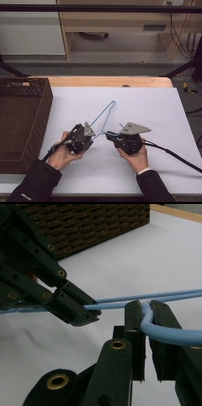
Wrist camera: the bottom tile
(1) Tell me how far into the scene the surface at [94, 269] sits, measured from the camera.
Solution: 29.5 centimeters
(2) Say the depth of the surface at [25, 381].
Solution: 17.7 centimeters
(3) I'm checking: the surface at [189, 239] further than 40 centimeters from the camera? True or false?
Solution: false
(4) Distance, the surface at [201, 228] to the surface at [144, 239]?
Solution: 12.0 centimeters
